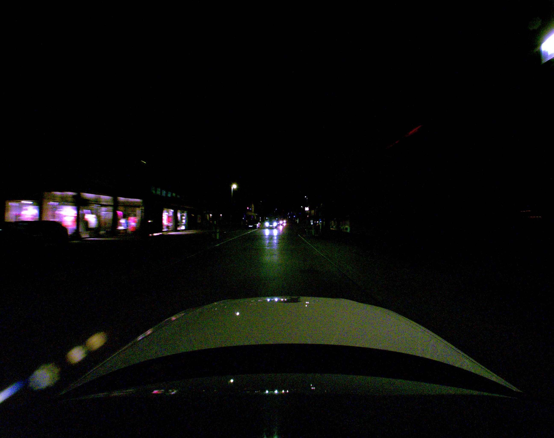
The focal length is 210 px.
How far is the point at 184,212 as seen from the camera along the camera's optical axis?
24.3 metres

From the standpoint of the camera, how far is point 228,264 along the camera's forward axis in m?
7.22

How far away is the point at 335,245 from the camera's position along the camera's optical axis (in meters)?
11.9

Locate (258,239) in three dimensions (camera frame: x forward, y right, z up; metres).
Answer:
(15.94, -1.73, -1.67)

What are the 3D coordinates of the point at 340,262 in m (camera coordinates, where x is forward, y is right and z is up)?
(7.18, 2.05, -1.53)

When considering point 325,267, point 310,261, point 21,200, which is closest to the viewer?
point 325,267

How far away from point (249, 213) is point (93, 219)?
32166 millimetres

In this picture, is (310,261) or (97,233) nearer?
(310,261)

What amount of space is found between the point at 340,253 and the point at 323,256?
930mm

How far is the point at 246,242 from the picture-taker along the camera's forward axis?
14401 millimetres

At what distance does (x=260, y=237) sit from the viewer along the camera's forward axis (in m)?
18.5

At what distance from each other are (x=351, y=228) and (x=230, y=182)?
3088cm

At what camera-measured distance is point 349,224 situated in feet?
69.9

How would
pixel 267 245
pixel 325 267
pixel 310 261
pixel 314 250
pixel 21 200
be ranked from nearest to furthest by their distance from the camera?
pixel 325 267
pixel 310 261
pixel 314 250
pixel 267 245
pixel 21 200

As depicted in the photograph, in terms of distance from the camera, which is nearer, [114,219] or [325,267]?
[325,267]

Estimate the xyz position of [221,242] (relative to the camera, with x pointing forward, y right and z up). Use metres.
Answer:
(13.65, -3.89, -1.62)

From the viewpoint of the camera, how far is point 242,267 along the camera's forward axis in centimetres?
676

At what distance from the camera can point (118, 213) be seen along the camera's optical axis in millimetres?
17379

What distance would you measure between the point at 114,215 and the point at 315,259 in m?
17.5

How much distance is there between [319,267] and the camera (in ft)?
21.9

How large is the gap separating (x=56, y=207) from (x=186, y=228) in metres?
11.2

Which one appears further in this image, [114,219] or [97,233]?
[114,219]

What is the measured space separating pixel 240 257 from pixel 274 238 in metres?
8.33
